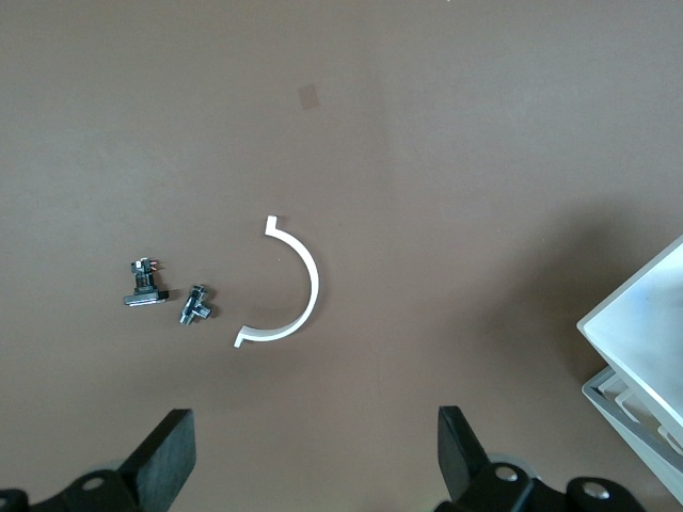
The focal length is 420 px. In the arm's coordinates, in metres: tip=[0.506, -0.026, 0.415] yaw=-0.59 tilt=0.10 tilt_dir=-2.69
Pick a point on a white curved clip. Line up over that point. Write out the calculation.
White curved clip: at (248, 333)
Where the gripper would land: (352, 254)
Offset right in the picture ≈ -0.150 m
Offset up in the picture ≈ -0.111 m
Picture right, in the arm's axes = (cos(yaw), sin(yaw)) = (cos(-0.59), sin(-0.59)) = (0.831, -0.556)
Picture up, in the arm's axes = (-sin(yaw), cos(yaw)) = (0.556, 0.831)
Move = offset right · picture right + offset up · picture up = -0.150 · (0.831, -0.556) + (-0.111) · (0.556, 0.831) = (-0.186, -0.009) m
Goal = tip + move = (0.506, -0.026) + (-0.186, -0.009) = (0.320, -0.035) m
Length of the move = √((-0.186)² + (-0.009)²) = 0.186 m
Already lined up (within 0.02 m)? 0.186 ≥ 0.02, so no
